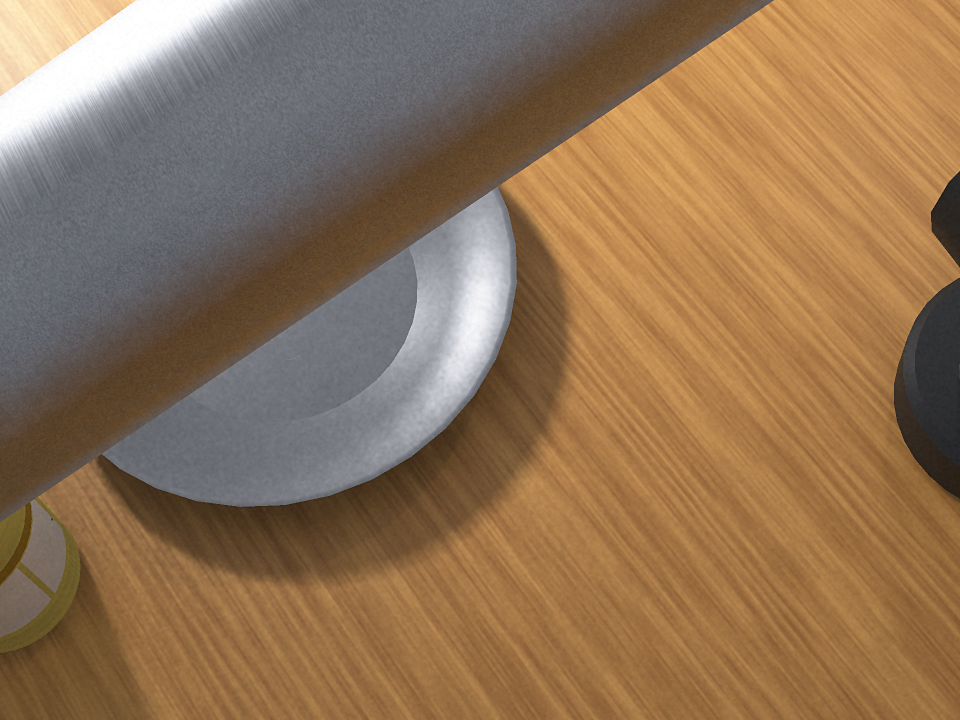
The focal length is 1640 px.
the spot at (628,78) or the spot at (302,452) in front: the spot at (628,78)
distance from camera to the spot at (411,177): 25.6 centimetres
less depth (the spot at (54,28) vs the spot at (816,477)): the spot at (816,477)
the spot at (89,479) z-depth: 70.1 centimetres
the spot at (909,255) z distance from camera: 71.2 centimetres
